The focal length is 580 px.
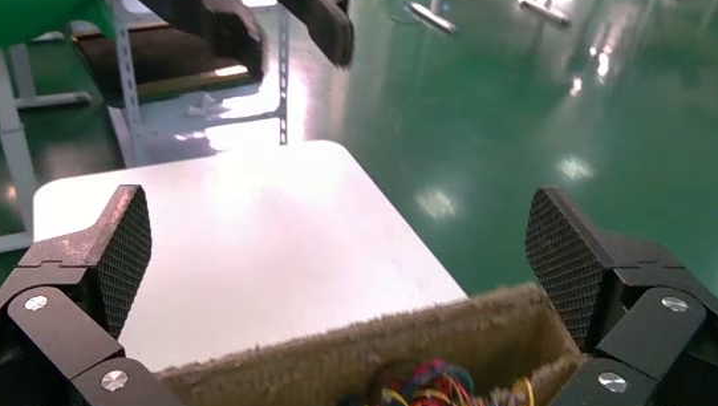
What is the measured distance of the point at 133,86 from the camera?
4.803ft

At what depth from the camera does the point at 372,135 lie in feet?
7.778

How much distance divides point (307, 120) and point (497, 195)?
33.20 inches

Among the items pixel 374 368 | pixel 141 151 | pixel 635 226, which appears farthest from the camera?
pixel 635 226

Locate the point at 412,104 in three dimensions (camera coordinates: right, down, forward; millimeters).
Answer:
(229, -444, 2597)

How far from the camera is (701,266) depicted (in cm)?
189.9

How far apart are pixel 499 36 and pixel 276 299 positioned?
293.2 centimetres

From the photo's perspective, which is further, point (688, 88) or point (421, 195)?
point (688, 88)

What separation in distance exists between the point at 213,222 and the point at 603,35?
320.1 centimetres

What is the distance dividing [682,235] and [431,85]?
1223mm

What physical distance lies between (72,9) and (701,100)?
9.040 ft

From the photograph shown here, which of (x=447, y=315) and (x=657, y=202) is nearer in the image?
(x=447, y=315)

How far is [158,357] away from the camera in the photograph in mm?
647

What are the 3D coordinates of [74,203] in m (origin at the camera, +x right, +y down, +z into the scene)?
(-0.444, 0.002, 0.863)

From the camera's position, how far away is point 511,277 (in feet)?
5.830

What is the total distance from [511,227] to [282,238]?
1.283 m

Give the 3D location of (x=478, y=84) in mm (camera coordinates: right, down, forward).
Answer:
(560, -570, 2801)

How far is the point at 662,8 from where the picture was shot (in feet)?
12.885

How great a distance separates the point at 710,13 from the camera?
3897 millimetres

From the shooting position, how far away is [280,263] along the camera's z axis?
0.792 metres

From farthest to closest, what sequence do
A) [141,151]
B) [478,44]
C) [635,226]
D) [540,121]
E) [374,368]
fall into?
[478,44]
[540,121]
[635,226]
[141,151]
[374,368]

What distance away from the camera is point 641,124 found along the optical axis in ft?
8.564

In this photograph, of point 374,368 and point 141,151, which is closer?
point 374,368
